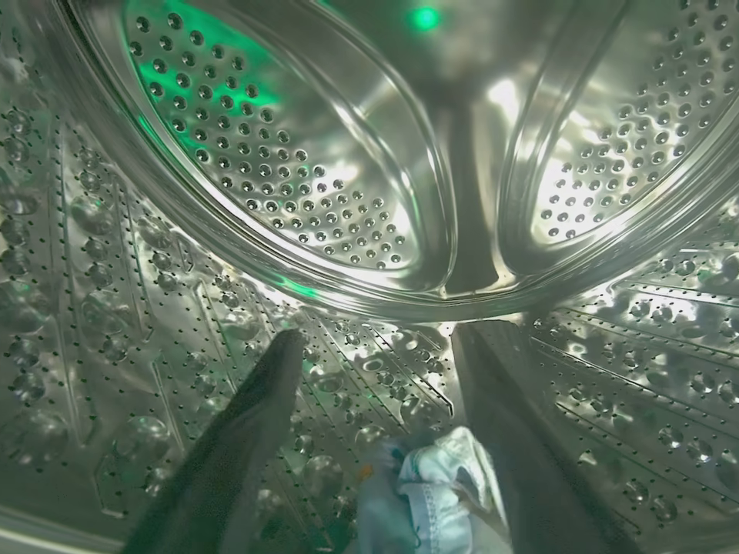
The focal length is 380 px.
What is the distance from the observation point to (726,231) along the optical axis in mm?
272

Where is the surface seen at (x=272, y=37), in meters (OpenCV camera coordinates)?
(-0.066, -0.164, 0.254)

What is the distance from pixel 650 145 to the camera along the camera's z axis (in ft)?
0.947

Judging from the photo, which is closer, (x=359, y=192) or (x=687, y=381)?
(x=687, y=381)

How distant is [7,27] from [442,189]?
0.294 meters

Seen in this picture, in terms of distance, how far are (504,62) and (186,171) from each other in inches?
10.10

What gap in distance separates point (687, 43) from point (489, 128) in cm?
14.5

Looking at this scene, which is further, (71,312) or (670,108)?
(670,108)

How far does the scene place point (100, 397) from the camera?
0.207 metres

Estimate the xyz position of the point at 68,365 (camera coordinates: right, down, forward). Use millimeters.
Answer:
(-156, 46, 201)

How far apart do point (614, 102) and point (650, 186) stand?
87mm

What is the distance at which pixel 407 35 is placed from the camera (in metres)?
0.247

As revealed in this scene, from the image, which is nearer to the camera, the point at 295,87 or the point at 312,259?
the point at 295,87

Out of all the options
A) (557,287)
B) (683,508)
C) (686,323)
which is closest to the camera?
(683,508)

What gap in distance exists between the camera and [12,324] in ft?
0.597

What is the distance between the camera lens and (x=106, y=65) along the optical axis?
25.8 cm

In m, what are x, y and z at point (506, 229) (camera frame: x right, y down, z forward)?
(0.123, -0.044, 0.340)

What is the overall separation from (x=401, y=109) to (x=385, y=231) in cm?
11.2

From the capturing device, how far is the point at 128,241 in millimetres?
263

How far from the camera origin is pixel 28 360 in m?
0.184

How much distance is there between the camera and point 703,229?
28.9 cm

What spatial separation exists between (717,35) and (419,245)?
10.55 inches

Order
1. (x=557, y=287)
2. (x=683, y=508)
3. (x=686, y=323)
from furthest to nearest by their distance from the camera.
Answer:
(x=557, y=287), (x=686, y=323), (x=683, y=508)
